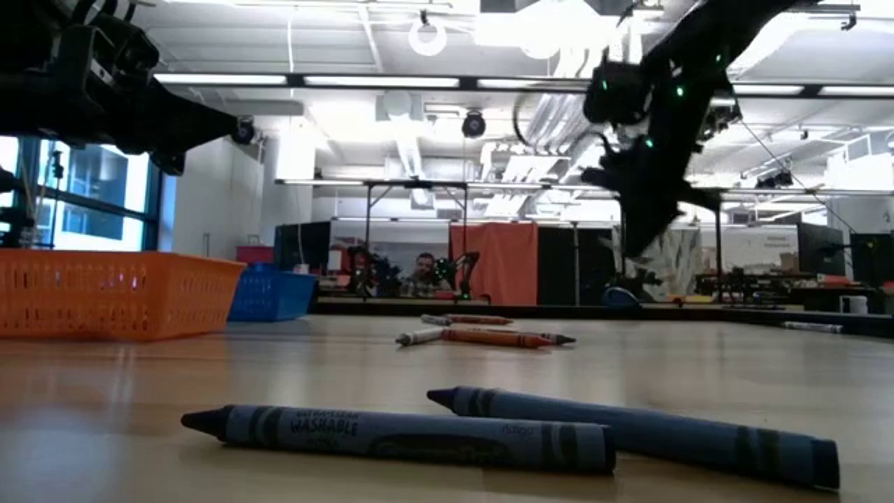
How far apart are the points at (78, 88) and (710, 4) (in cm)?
57.5
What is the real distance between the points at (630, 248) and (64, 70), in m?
0.558
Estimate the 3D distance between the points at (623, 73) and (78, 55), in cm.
51.7
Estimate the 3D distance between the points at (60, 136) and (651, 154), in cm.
57.4
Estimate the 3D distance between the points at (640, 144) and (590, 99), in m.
0.080
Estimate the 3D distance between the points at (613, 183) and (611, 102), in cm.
11.7
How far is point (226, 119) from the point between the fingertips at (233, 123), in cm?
0.7
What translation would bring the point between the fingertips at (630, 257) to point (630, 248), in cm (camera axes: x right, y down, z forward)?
-0.3, -1.2, -0.8
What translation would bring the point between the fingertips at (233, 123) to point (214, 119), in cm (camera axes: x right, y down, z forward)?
-1.3, -0.1, -1.1
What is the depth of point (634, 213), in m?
0.547
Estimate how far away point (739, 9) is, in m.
0.465
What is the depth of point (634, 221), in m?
0.546
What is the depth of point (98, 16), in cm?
39.0
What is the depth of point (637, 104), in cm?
52.7
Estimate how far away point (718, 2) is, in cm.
47.5
